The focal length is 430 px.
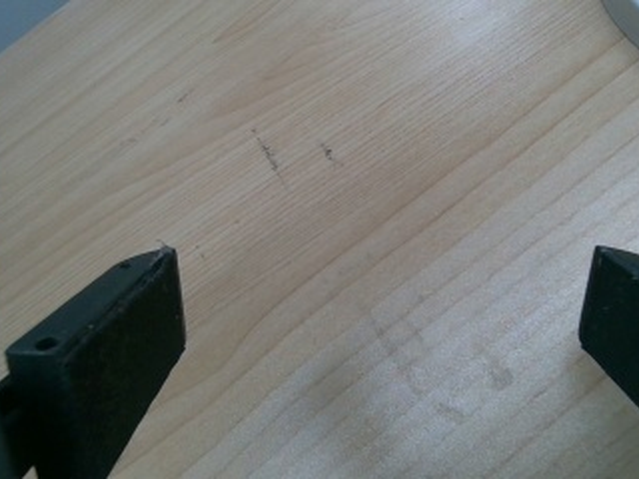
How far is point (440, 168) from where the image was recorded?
0.15m

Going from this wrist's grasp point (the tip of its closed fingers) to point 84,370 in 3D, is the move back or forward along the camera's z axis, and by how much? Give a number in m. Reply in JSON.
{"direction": "back", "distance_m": 0.048}

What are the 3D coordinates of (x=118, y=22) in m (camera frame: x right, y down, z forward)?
(-0.135, -0.146, 0.293)

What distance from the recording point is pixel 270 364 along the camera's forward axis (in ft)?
0.47

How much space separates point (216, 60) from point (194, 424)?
0.586 ft

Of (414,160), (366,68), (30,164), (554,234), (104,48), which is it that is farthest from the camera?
(104,48)

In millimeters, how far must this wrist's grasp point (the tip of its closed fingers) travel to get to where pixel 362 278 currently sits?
31

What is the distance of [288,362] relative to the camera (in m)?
0.14

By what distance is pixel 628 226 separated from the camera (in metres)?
0.12

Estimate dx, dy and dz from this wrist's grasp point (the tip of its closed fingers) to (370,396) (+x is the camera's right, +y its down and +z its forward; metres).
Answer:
(0.001, 0.039, 0.014)

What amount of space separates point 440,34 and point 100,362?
17.4 centimetres

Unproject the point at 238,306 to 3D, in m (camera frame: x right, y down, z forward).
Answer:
(-0.029, 0.024, 0.156)

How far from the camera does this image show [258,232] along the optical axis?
0.551 feet

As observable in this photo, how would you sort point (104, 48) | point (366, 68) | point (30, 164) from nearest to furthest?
point (366, 68), point (30, 164), point (104, 48)

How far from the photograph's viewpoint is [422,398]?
120mm

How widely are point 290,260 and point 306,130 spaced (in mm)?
59

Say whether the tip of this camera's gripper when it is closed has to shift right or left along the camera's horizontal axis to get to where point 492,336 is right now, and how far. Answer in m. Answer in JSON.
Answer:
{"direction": "right", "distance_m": 0.035}

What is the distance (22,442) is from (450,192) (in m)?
0.13

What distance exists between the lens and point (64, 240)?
0.21 metres

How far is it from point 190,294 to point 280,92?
99 mm

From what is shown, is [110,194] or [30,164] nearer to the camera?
[110,194]

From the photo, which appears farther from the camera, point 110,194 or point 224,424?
point 110,194

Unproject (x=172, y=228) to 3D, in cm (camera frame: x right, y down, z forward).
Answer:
(-6.2, -0.5, 18.6)

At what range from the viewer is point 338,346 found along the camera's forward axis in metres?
0.14

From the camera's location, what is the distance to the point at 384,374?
0.417 ft

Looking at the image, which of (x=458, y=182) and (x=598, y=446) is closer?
(x=598, y=446)

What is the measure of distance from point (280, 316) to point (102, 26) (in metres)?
0.27
